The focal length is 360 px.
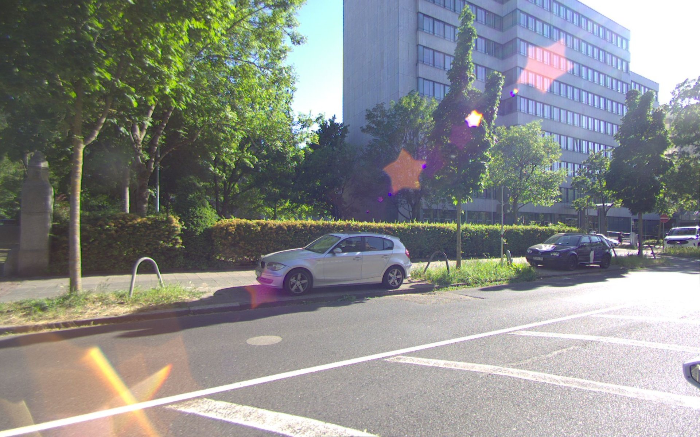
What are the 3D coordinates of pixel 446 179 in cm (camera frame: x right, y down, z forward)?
(298, -129, 1146)

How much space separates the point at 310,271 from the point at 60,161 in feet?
46.4

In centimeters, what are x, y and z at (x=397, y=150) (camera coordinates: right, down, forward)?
(453, -681, 3604)

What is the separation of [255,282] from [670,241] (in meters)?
32.0

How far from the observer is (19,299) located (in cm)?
748

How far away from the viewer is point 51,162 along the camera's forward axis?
15.0 m

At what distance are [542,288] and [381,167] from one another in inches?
870

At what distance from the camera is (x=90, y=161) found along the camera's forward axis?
13062 mm

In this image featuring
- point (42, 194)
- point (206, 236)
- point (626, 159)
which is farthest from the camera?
point (626, 159)

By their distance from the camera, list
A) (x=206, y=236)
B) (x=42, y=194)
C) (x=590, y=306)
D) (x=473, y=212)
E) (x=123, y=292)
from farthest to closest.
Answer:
(x=473, y=212) > (x=206, y=236) > (x=42, y=194) > (x=123, y=292) > (x=590, y=306)

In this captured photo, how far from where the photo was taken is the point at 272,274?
8167 millimetres

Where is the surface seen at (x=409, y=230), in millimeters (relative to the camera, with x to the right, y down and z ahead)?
(2546, 393, 16197)

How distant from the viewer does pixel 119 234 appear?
10480mm

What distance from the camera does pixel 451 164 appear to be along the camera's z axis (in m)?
11.3

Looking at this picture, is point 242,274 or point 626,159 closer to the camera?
point 242,274

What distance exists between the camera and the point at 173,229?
36.8 ft

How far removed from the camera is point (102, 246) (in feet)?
33.7

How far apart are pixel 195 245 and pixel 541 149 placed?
27500 mm

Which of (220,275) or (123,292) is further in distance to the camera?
(220,275)

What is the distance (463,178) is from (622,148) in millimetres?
12299

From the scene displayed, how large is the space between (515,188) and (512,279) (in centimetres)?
2057

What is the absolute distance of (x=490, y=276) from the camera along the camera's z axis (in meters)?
11.4

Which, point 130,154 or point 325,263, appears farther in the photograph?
point 130,154
